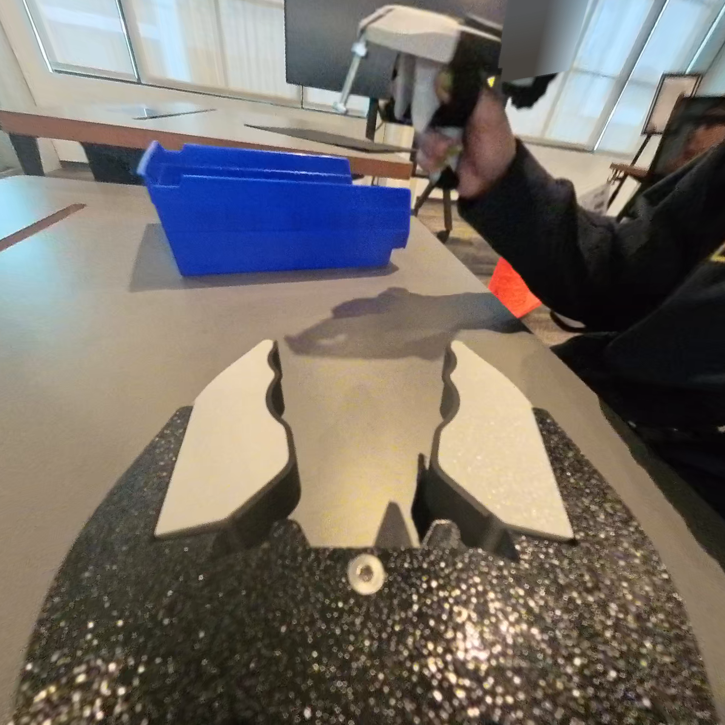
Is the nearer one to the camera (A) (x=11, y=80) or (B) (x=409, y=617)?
(B) (x=409, y=617)

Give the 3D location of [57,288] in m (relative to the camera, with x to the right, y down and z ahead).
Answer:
(-0.300, -0.073, 0.299)

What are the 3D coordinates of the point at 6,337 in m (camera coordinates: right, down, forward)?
(-0.279, -0.020, 0.239)

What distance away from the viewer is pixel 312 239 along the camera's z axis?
0.373 m

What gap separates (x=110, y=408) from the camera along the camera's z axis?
201mm

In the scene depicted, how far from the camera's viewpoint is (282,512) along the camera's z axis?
0.073 m

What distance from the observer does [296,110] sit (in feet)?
10.300

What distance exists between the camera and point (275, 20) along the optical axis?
9.005ft

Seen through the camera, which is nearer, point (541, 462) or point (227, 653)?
point (227, 653)

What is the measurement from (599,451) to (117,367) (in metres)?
0.365

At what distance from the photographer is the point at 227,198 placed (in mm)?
305

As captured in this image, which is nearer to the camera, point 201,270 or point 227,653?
point 227,653

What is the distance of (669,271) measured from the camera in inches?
11.37

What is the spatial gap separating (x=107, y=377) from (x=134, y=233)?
0.308 meters

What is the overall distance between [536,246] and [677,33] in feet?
18.092

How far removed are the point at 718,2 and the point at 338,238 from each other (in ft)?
19.056

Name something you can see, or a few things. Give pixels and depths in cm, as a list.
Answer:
- dark sleeve [588, 251]: 31.1 cm
- blue bin [274, 212]: 33.2 cm
- grey worktop [78, 313]: 27.2 cm

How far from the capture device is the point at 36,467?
0.545 feet
